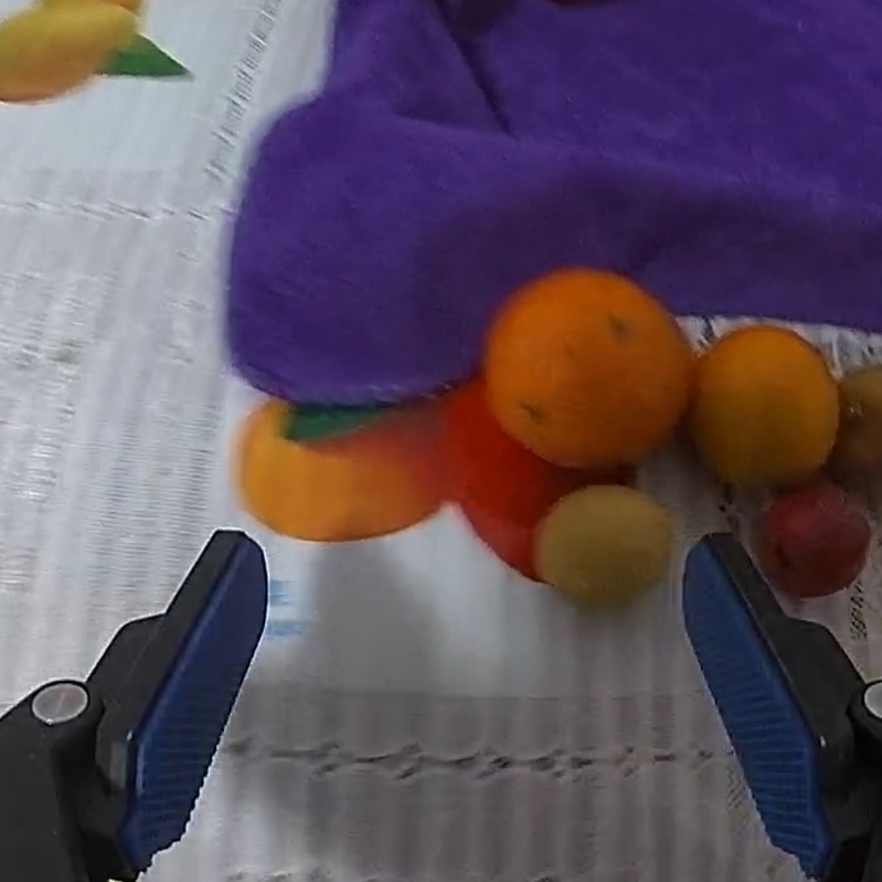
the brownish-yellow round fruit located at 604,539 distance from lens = 13.8 cm.
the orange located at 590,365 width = 4.0 cm.
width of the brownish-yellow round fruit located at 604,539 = 2.6 cm.
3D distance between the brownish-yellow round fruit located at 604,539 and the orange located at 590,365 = 3.2 cm.
